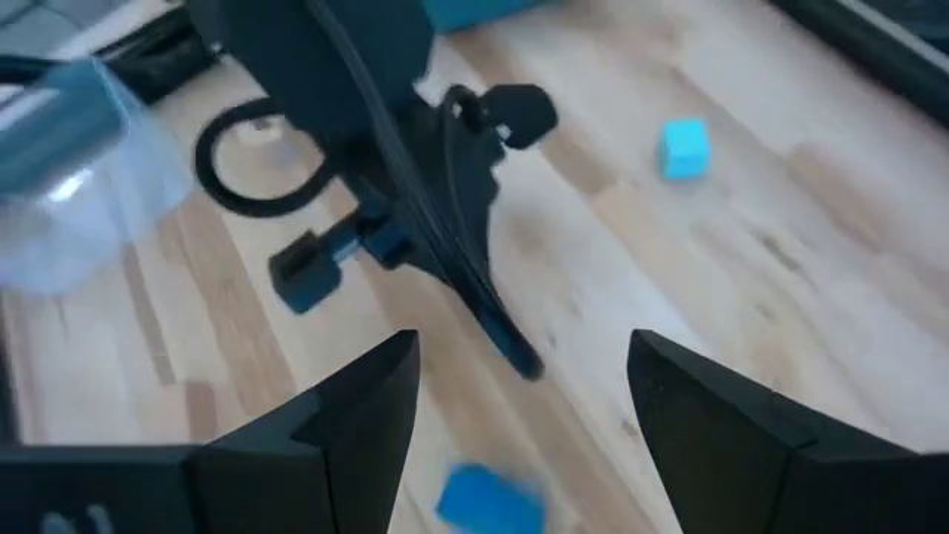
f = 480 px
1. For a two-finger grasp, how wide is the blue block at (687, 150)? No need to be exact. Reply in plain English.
Maybe 0.03 m.
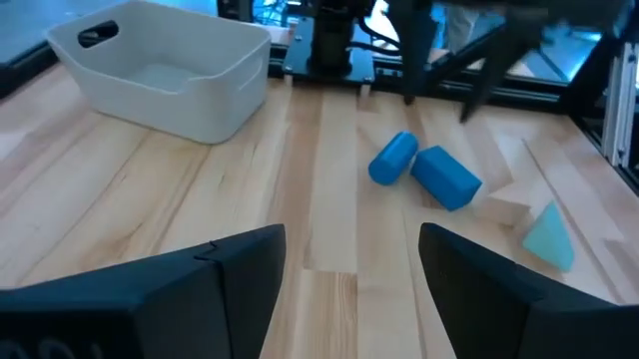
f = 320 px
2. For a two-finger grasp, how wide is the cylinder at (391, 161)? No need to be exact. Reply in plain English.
Maybe 0.03 m.
